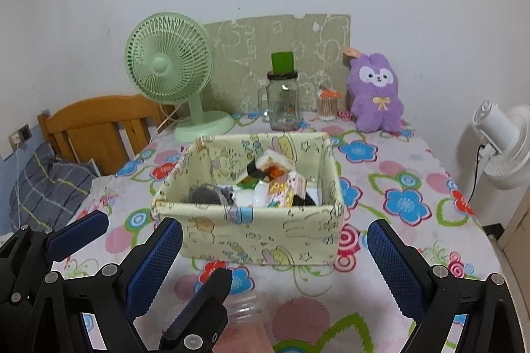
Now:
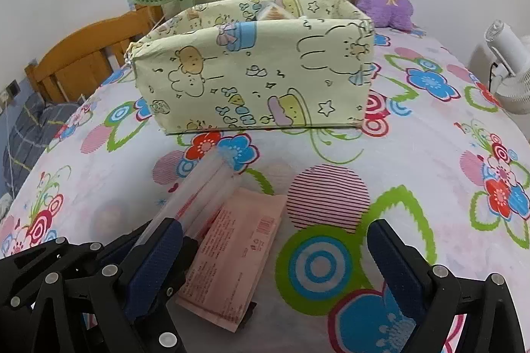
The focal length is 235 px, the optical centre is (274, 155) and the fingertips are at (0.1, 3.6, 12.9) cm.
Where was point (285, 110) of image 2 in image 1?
[275, 256]
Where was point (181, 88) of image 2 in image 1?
[197, 237]
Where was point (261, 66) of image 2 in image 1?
[257, 233]
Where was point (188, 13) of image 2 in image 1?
[197, 145]
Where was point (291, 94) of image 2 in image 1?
[279, 249]
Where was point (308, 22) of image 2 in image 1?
[291, 211]
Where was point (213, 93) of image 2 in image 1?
[221, 244]
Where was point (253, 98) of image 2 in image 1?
[251, 249]
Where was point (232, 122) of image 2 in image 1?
[235, 260]
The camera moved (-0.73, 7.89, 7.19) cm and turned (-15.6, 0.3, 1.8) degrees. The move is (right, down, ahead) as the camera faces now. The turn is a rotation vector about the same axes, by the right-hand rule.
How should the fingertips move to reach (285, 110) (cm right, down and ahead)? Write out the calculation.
Match in image 1: (275, 256)
Lens distortion: too large to triangulate
Depth ≈ 18.9 cm
Right of the camera = (x − centre x) × depth ÷ focal length = (285 − 274) × 18.9 ÷ 235 = 0.9 cm
Down from the camera = (y − centre y) × depth ÷ focal length = (110 − 155) × 18.9 ÷ 235 = -3.6 cm
From the fingertips = (right, down, depth) − fingertips = (0.9, -3.6, 18.9) − (0.1, 3.6, 12.9) = (0.8, -7.2, 6.0) cm
If I closed now, would that point be between the fingertips? no
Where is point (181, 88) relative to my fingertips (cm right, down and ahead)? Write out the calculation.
Match in image 1: (197, 237)
Lens distortion: too large to triangulate
Depth ≈ 17.2 cm
Right of the camera ≈ -7.4 cm
Down from the camera ≈ -5.4 cm
From the fingertips = (right, down, depth) − fingertips = (-7.4, -5.4, 17.2) − (0.1, 3.6, 12.9) = (-7.5, -9.0, 4.3) cm
If I closed now, would that point be between the fingertips? no
